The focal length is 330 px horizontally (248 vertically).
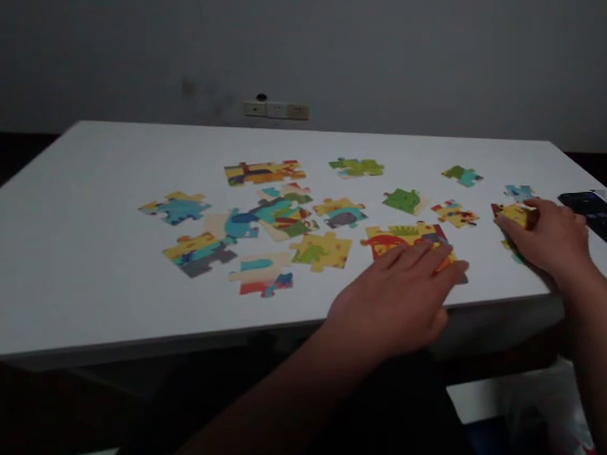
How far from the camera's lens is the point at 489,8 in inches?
49.80

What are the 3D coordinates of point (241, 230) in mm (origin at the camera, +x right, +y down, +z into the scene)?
(-68, 2, 435)

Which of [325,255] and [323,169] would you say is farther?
[323,169]

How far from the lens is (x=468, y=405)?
504 mm

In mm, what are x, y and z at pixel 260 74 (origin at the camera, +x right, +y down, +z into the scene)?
(-170, -794, 1315)

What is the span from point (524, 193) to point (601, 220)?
12.6cm

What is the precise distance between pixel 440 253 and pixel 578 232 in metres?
0.198

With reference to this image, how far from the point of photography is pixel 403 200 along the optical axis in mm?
464

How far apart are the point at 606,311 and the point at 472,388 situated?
33.2cm

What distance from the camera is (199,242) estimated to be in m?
0.420

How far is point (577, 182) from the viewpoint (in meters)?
0.490

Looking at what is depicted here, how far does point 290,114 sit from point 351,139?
2.975 feet

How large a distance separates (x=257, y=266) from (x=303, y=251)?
0.051 meters

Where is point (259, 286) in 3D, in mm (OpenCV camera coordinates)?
(-39, 77, 377)

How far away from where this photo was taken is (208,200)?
0.476m

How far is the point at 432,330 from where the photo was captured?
0.319 m

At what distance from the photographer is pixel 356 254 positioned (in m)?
0.402

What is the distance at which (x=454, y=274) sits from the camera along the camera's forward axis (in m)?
0.342

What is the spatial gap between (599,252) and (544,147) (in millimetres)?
311
